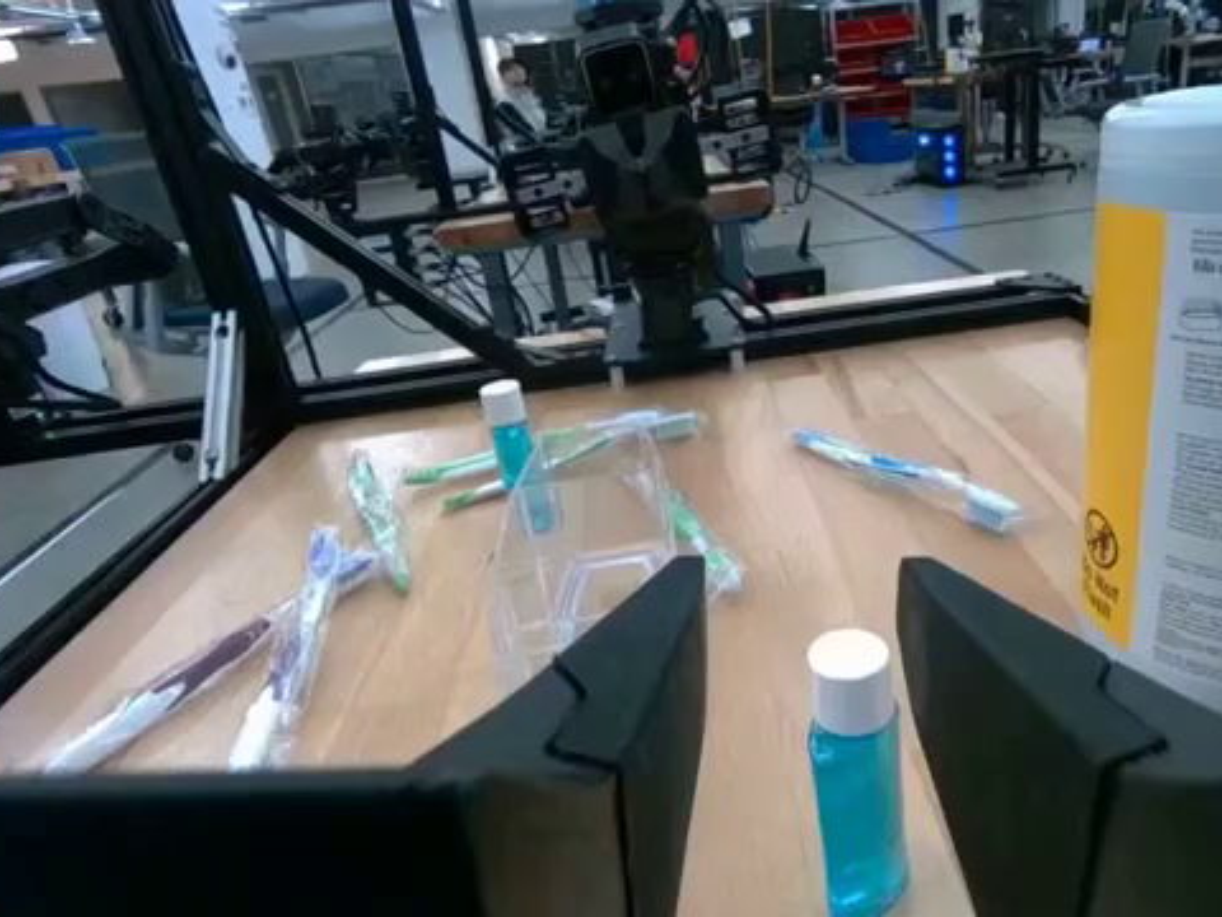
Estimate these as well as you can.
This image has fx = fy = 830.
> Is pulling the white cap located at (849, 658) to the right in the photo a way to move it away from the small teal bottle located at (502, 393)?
yes
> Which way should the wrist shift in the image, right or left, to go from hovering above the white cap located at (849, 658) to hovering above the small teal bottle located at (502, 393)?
left
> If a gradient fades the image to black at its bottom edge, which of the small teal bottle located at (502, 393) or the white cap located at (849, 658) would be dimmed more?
the white cap
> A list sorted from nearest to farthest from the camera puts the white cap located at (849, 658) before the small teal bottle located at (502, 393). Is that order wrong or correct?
correct
